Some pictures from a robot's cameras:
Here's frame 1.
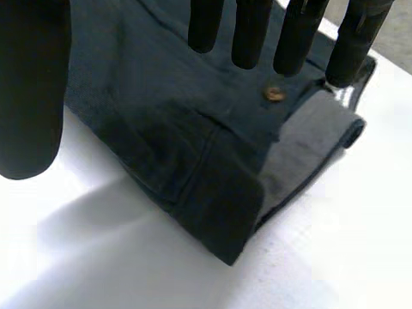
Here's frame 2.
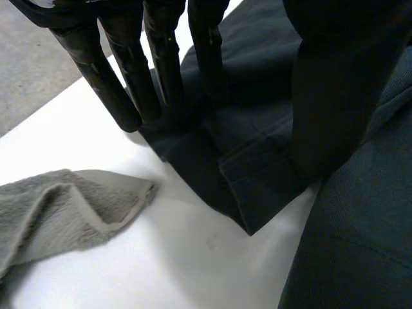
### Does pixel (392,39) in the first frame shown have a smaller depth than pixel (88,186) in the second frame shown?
No

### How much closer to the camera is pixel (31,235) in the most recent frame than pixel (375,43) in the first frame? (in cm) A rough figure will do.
46

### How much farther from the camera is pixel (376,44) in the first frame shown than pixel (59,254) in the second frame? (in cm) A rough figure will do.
46

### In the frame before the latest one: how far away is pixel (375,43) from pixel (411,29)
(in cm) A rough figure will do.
6

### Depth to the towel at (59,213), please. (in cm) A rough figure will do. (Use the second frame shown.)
18

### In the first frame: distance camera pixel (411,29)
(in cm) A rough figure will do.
59

